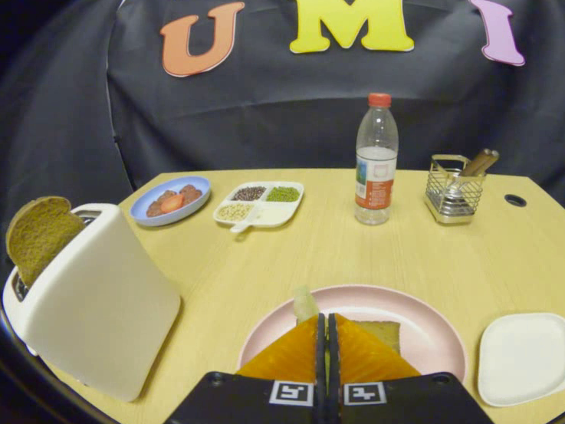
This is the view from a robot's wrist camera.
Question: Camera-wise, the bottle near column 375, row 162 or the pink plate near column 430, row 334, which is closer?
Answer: pink plate

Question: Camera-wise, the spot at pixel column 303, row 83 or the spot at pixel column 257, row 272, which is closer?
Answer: spot at pixel column 257, row 272

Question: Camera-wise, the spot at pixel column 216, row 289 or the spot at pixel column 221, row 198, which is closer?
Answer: spot at pixel column 216, row 289

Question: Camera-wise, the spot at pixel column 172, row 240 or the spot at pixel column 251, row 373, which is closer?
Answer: spot at pixel column 251, row 373

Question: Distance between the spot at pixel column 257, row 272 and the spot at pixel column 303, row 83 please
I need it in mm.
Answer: 613

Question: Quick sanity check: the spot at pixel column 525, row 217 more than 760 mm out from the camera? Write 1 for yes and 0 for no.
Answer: 0

